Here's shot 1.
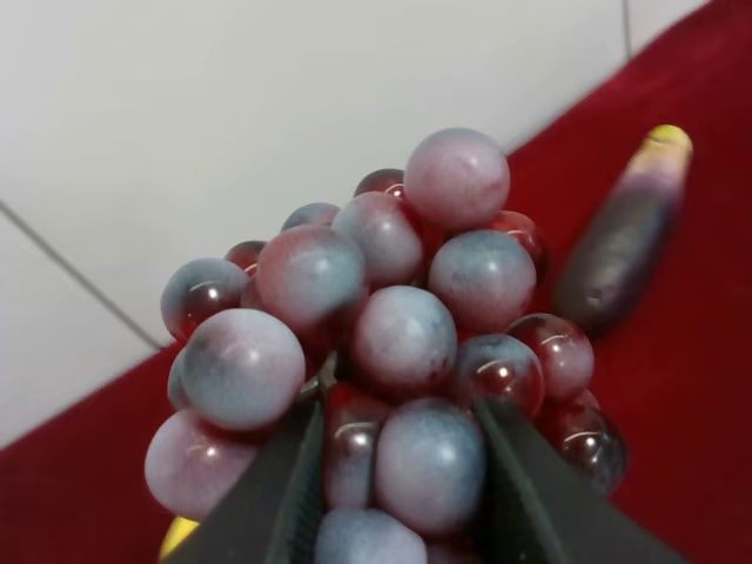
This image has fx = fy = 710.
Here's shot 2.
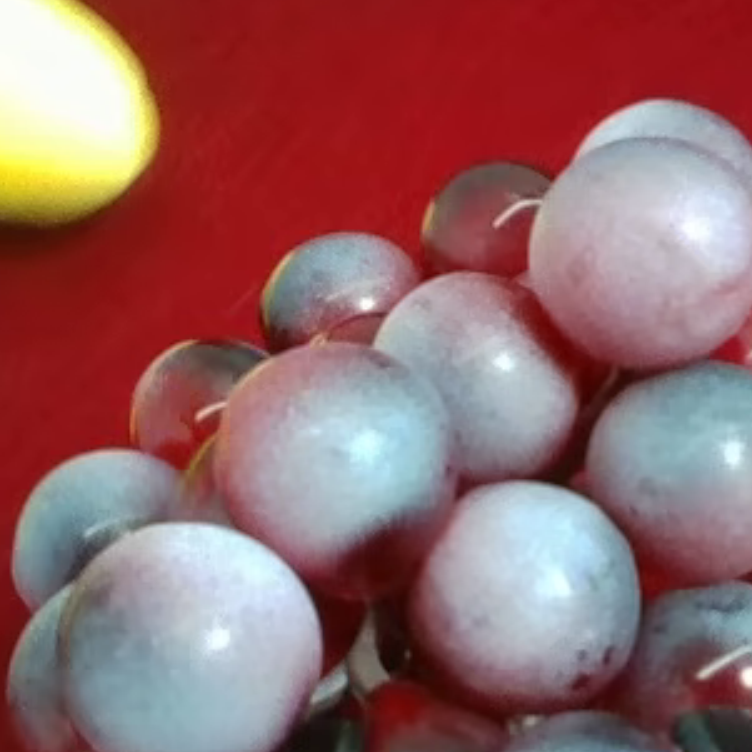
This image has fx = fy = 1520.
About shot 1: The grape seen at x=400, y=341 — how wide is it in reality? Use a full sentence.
The real-world width of the grape seen at x=400, y=341 is close to 1.6 centimetres.
